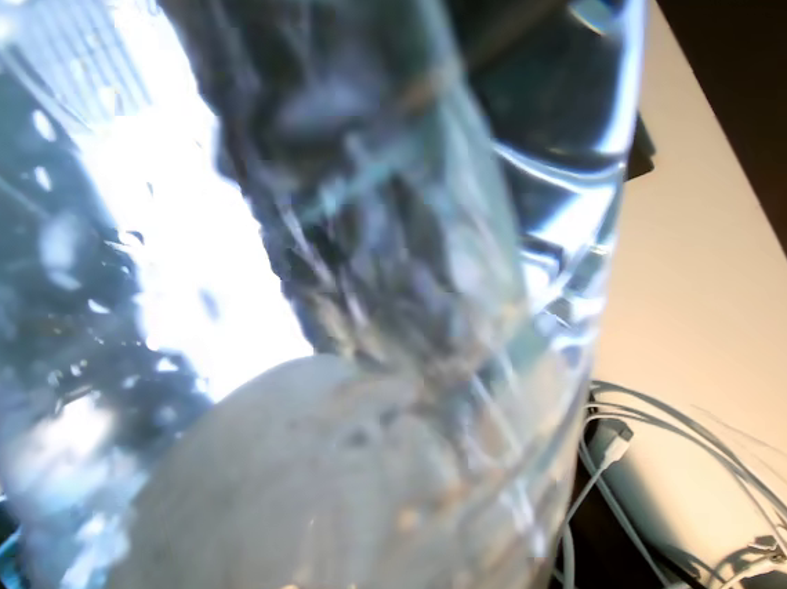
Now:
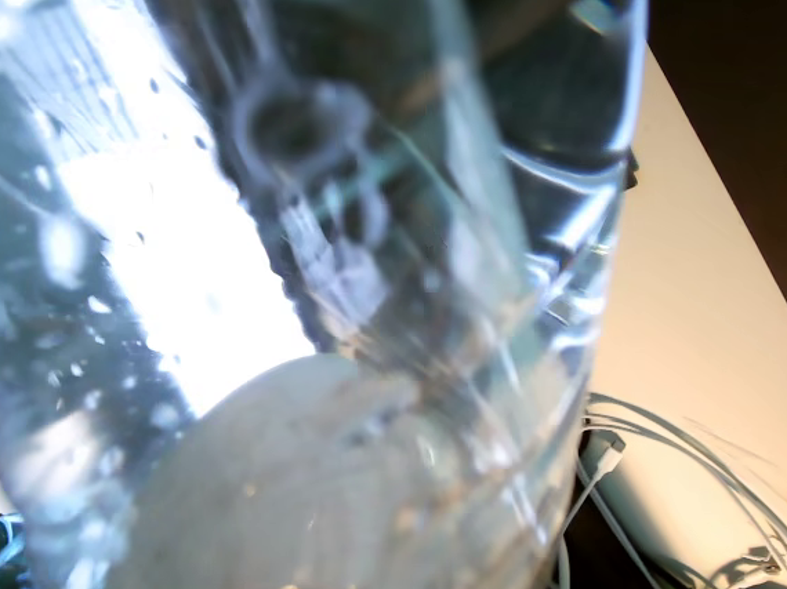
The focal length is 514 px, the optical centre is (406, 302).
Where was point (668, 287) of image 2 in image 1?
[682, 275]
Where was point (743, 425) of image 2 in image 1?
[753, 414]
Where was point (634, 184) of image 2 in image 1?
[649, 169]
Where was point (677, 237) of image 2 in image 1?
[692, 224]
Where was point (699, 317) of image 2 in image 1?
[712, 305]
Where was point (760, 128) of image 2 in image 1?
[780, 113]
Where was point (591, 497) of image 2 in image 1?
[597, 485]
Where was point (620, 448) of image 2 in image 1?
[628, 437]
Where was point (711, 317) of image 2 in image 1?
[725, 305]
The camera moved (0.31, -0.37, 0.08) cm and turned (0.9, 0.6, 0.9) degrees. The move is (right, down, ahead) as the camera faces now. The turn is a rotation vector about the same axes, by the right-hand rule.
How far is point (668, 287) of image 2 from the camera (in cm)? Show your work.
In image 1: (682, 275)
Lens distortion: small
Corrected for the turn = (682, 275) rotated by (-0.9, -0.6, -0.9) degrees = (675, 279)
Shift in y = 279 - 287 = -8 px, too small to triangulate
Depth ≈ 24.2 cm
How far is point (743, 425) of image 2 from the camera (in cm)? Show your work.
In image 1: (753, 414)
Lens distortion: small
Corrected for the turn = (753, 414) rotated by (-0.9, -0.6, -0.9) degrees = (748, 416)
Shift in y = 416 - 425 = -9 px, too small to triangulate
Depth ≈ 24.3 cm
